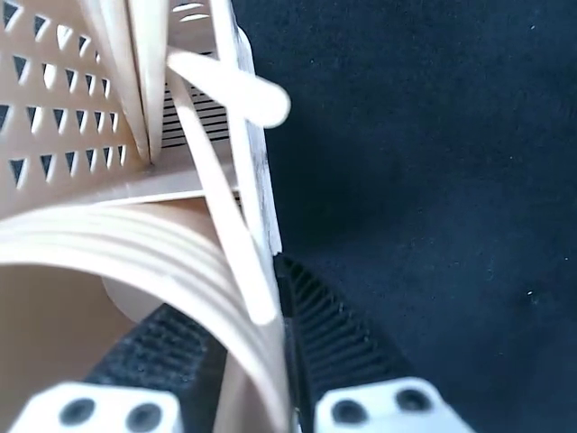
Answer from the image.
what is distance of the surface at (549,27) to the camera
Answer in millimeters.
207
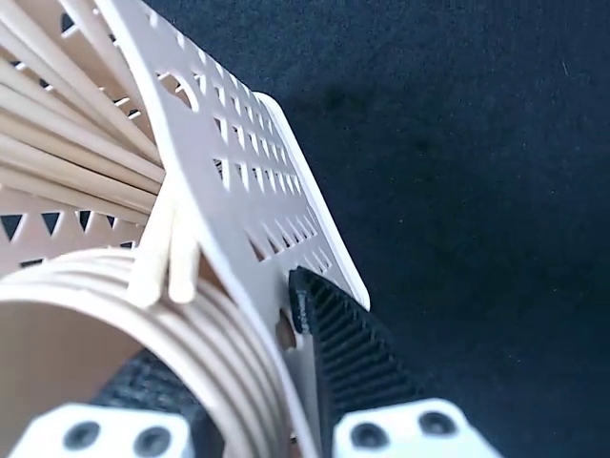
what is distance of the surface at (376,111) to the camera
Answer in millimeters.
205
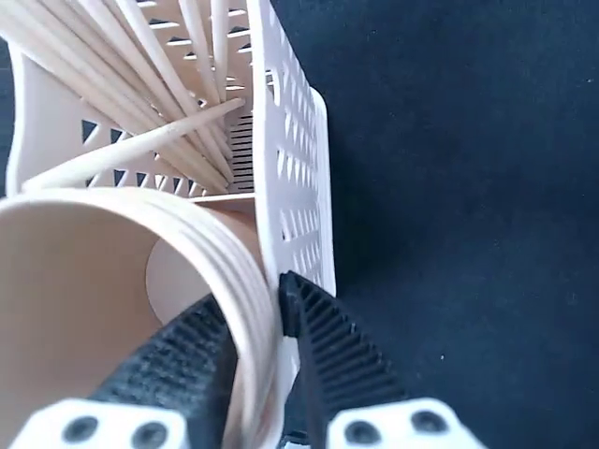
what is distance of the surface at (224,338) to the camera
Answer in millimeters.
101
